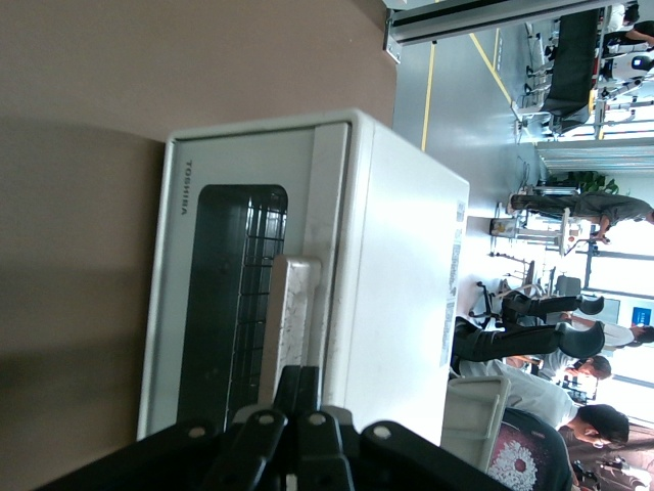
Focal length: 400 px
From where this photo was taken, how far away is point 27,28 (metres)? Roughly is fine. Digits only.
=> 0.25
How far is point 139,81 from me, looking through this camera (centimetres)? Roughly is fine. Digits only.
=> 32
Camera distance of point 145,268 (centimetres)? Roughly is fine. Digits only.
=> 33
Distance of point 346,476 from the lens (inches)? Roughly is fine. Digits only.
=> 3
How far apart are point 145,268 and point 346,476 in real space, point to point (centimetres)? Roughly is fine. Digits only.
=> 30
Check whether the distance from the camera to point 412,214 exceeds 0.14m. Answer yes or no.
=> yes
